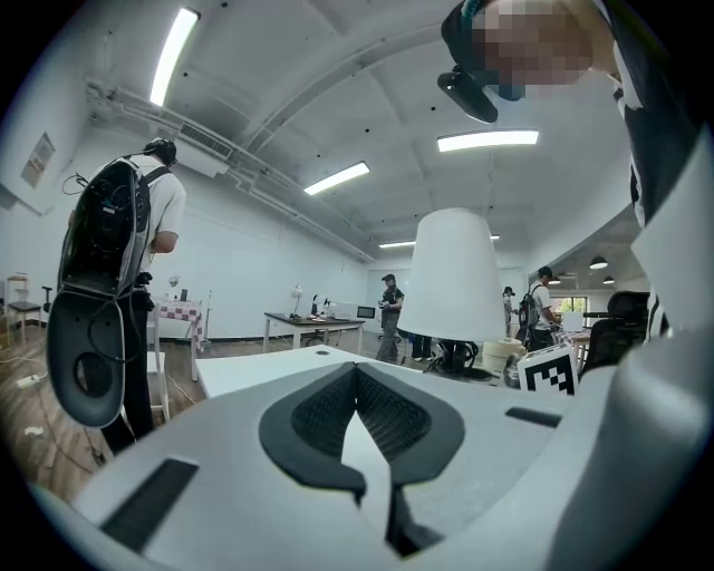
[request] Distance of the spot at column 422, row 172 from the lens? Use metres. Number only.
[reply] 2.87
[request] What's the z-distance of the spot at column 211, row 297 from the camera? Use metres. Number only.
[reply] 2.41
[request] What's the length of the vector from the spot at column 211, row 297 to the lamp shade at column 453, row 274? Use metres. Number only.
[reply] 3.48
